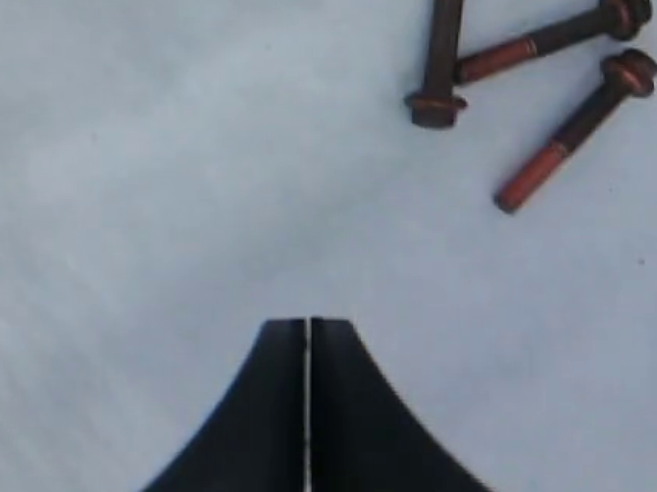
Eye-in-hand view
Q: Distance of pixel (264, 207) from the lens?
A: about 0.263 meters
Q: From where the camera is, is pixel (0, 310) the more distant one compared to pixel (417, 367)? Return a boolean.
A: false
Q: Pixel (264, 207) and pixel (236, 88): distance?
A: about 0.042 meters
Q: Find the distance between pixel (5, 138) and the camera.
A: about 0.235 meters
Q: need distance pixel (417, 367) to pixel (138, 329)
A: about 0.102 meters
